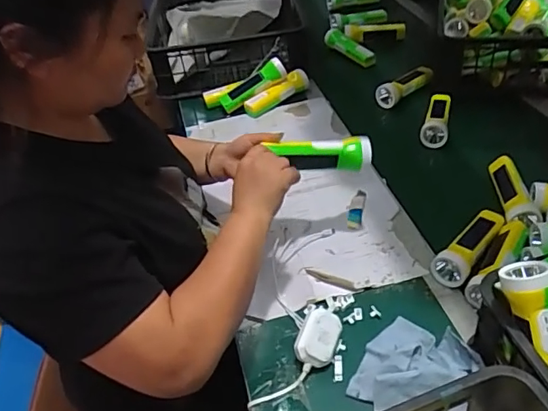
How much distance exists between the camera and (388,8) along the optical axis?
1622 millimetres

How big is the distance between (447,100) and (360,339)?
2.168 ft

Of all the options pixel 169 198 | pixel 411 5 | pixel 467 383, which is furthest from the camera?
pixel 411 5

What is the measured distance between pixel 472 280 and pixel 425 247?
0.12 meters

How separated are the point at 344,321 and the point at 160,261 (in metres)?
0.28

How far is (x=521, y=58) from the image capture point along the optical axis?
1.14 m

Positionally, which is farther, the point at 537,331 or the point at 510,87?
the point at 510,87

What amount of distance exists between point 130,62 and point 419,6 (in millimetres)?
1196

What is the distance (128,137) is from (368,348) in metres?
0.47

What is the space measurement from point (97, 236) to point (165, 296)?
98 mm

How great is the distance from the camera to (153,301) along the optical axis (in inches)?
22.26

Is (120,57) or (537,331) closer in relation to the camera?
(537,331)

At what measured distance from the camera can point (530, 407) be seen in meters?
0.53

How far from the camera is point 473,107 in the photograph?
1152mm

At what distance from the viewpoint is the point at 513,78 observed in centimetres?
118.0

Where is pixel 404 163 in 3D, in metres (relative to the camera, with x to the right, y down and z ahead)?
(0.277, -0.089, 1.081)

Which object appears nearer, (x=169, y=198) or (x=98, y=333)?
(x=98, y=333)

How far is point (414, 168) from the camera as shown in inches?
41.77

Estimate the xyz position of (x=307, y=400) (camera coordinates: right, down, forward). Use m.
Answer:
(0.043, 0.256, 0.667)

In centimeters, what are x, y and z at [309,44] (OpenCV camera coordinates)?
(10.0, -45.7, 147.1)

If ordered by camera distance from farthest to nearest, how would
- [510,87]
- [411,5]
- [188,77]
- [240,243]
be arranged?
[411,5]
[188,77]
[510,87]
[240,243]

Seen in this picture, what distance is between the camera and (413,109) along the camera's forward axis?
1214 millimetres

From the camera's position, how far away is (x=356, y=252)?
0.87m
